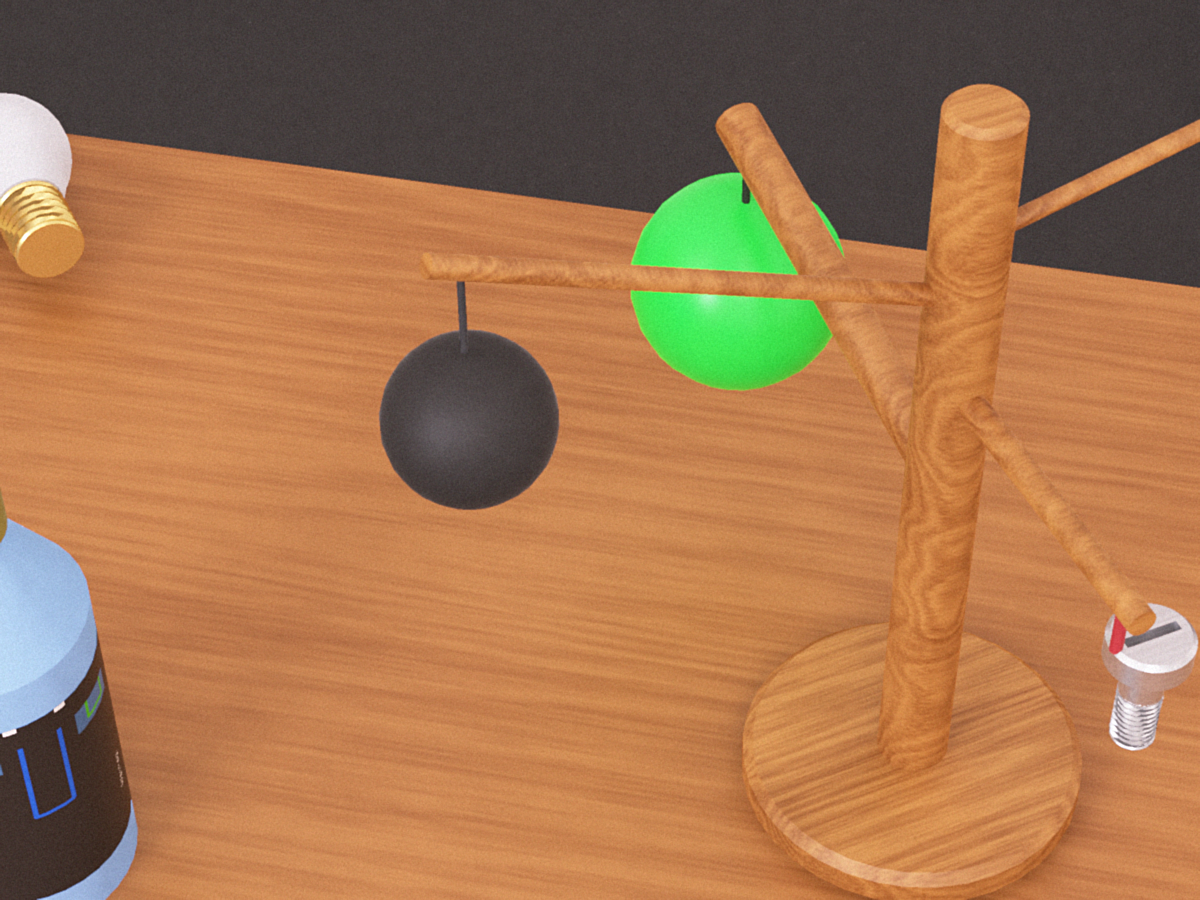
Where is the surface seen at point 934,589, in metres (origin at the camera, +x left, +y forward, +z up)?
(-0.093, 0.768, -0.039)

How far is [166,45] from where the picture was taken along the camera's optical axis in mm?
2219

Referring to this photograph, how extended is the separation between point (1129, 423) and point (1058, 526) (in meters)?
0.272

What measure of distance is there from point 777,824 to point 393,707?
0.129m

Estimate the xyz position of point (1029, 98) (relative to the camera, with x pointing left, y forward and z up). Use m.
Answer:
(-0.335, 2.163, 0.274)

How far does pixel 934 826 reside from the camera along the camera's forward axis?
0.811m

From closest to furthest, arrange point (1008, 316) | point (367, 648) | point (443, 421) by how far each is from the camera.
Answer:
point (443, 421) < point (367, 648) < point (1008, 316)

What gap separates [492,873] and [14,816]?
5.59 inches

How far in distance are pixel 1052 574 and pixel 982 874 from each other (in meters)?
0.133

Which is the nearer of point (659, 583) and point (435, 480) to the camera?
point (435, 480)

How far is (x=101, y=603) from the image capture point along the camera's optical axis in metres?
0.893

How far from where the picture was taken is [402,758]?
848 millimetres

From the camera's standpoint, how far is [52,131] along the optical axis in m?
1.004

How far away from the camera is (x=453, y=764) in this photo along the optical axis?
0.846 m

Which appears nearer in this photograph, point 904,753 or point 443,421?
point 443,421

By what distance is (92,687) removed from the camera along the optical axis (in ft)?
2.499

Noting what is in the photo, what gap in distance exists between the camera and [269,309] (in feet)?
3.254

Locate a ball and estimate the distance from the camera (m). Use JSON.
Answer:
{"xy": [719, 323], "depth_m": 0.824}
